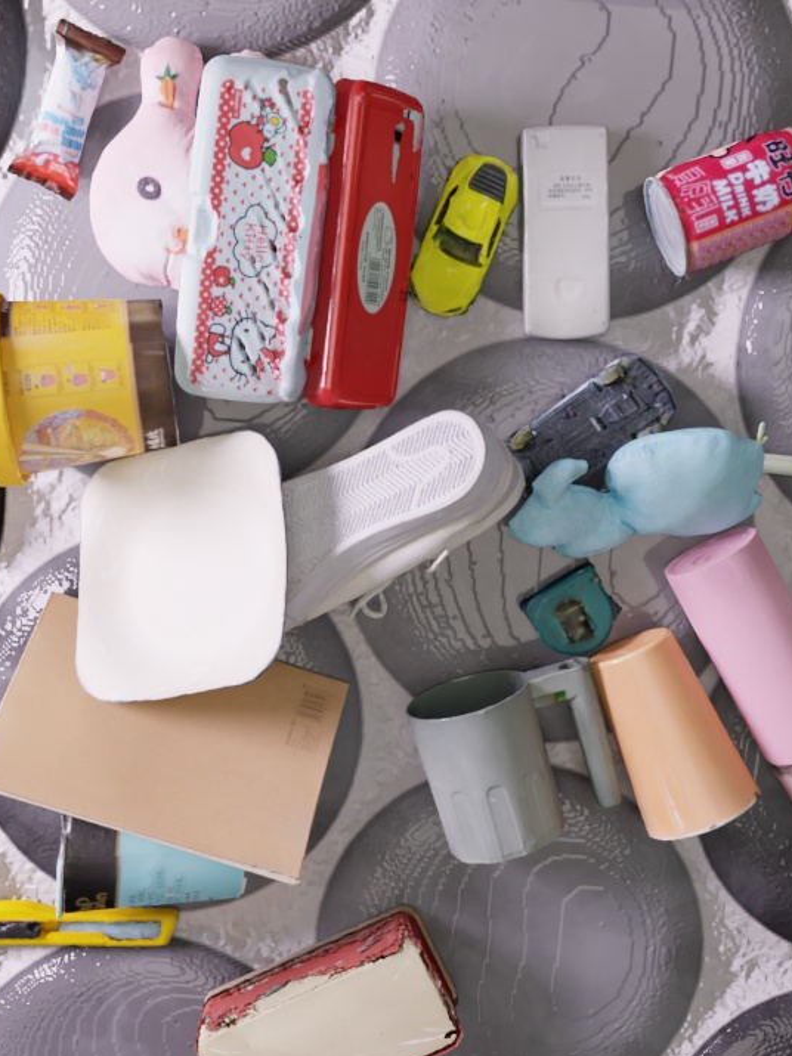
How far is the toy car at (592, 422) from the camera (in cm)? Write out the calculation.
Edge pixels: (526, 481), (663, 380)
Actual size parallel to the image plane: about 11.1 cm
Size in the image = sqrt((663 - 526)^2 + (481 - 380)^2) = 170 px
Focal length: about 1360 px
Depth = focal length * actual size / size in the image = 1360 * 11.1 / 170 = 88.8 cm
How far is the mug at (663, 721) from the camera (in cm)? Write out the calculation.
Edge pixels: (628, 638), (712, 830)
Actual size parallel to the image plane: about 13.8 cm
Size in the image = sqrt((712 - 628)^2 + (830 - 638)^2) = 210 px
Depth = focal length * actual size / size in the image = 1360 * 13.8 / 210 = 89.4 cm
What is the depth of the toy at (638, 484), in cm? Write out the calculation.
Edge pixels: (513, 517), (764, 471)
Actual size parallel to the image plane: about 16.3 cm
Size in the image = sqrt((764 - 513)^2 + (517 - 471)^2) = 255 px
Depth = focal length * actual size / size in the image = 1360 * 16.3 / 255 = 86.9 cm
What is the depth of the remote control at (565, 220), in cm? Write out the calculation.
Edge pixels: (563, 126), (567, 339)
Actual size parallel to the image plane: about 13.7 cm
Size in the image = sqrt((567 - 563)^2 + (339 - 126)^2) = 213 px
Depth = focal length * actual size / size in the image = 1360 * 13.7 / 213 = 87.5 cm
